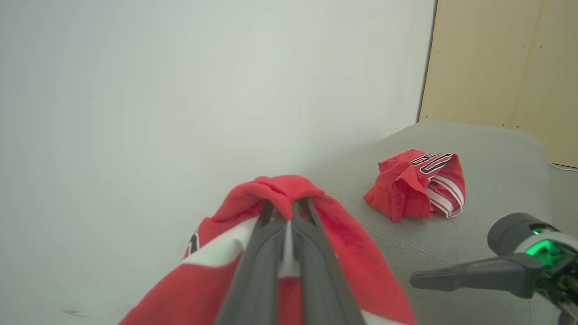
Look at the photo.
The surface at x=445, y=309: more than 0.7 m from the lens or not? nope
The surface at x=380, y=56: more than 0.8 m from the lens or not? yep
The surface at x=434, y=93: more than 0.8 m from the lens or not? yep
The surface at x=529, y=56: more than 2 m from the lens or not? nope
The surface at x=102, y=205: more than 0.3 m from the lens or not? yep
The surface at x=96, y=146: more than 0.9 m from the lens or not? nope
